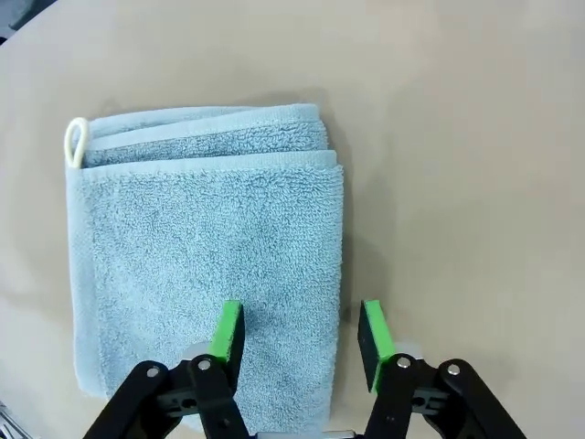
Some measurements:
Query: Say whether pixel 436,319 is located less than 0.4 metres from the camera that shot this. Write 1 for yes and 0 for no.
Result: 1
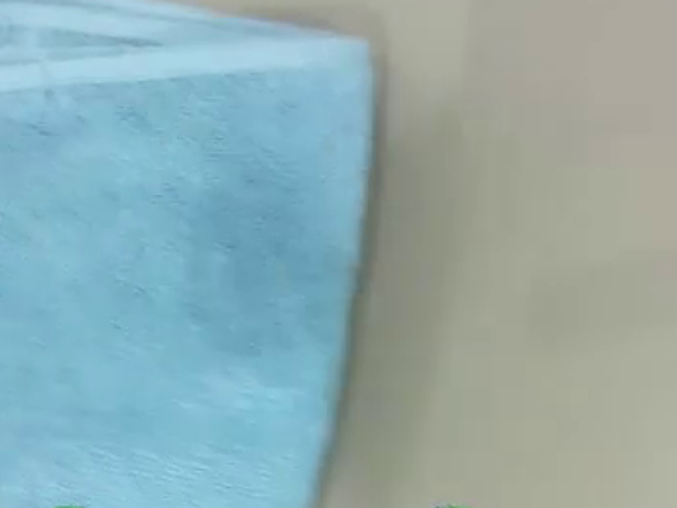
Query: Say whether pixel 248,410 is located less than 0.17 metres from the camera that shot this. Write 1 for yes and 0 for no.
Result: 0
